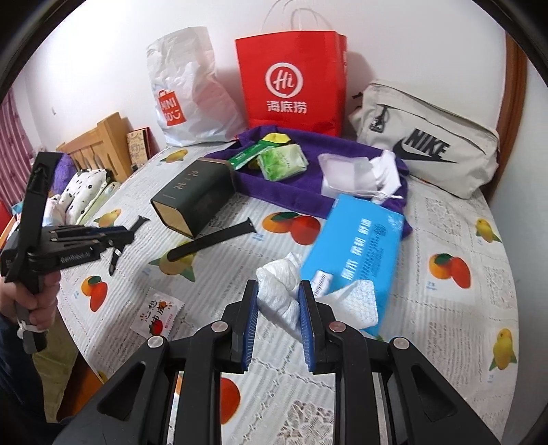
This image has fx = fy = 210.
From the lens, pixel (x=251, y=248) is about 0.28 m away.
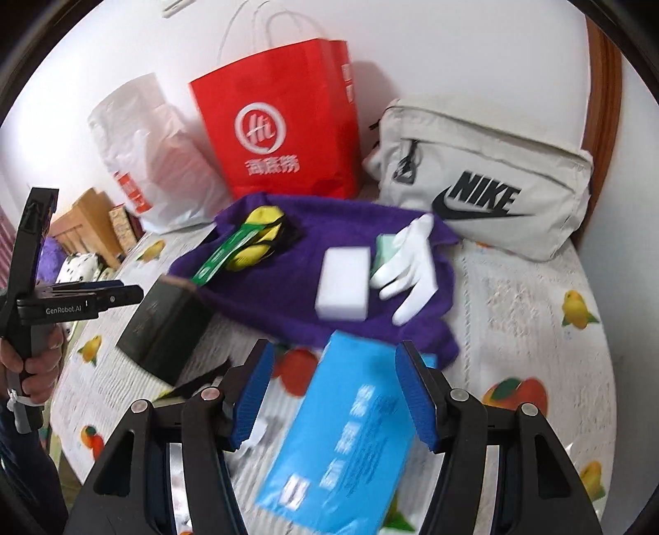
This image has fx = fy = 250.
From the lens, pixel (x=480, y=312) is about 0.25 m away.
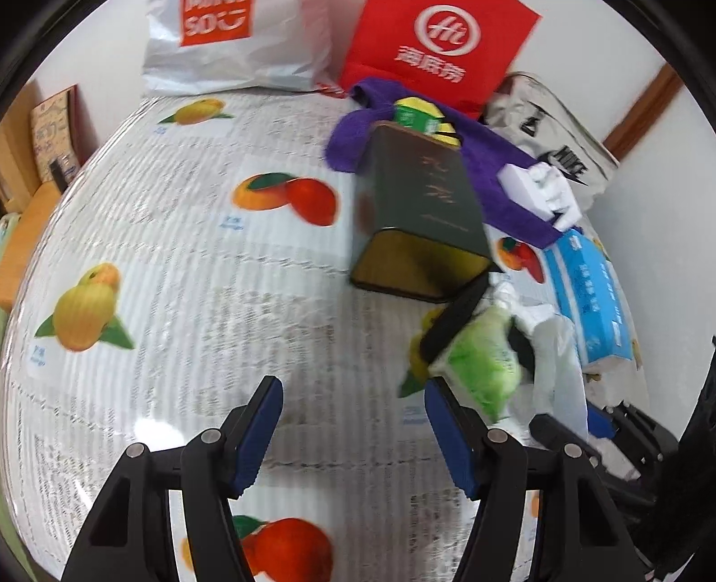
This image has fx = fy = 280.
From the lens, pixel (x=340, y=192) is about 0.22 m away.
